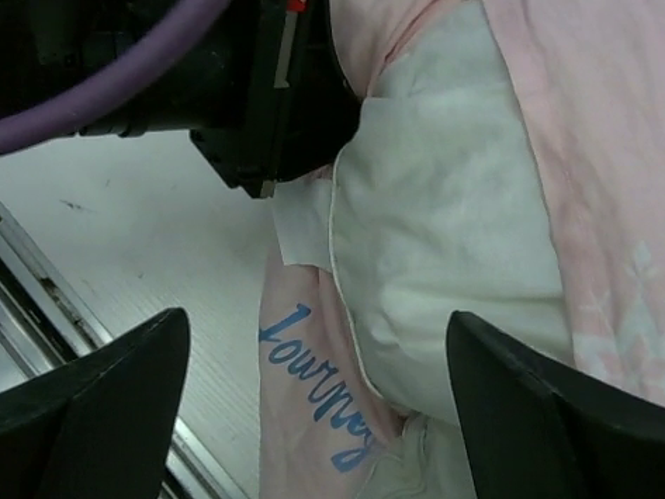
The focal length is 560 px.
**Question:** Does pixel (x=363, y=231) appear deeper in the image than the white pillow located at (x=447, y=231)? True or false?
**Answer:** True.

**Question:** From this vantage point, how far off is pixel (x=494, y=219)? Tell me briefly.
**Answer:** 0.181 m.

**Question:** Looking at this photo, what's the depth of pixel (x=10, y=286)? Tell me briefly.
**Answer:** Somewhere near 0.375 m.

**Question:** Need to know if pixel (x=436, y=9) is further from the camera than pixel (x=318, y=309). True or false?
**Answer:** False.

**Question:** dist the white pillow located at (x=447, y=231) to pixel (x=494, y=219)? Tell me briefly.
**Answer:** roughly 0.016 m

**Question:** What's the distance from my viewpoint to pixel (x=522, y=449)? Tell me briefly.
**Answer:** Somewhere near 0.091 m.

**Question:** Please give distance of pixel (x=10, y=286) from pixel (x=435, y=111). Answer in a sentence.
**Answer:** That's roughly 0.327 m.

